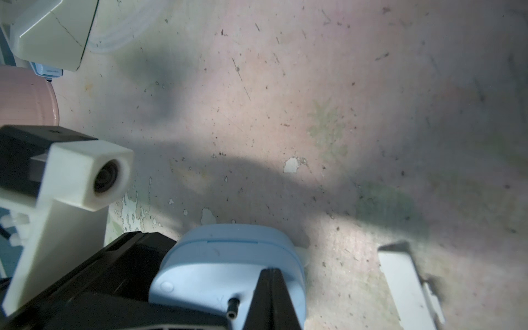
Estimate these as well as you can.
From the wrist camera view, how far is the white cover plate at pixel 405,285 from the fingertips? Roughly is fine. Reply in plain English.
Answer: It's 79 mm.
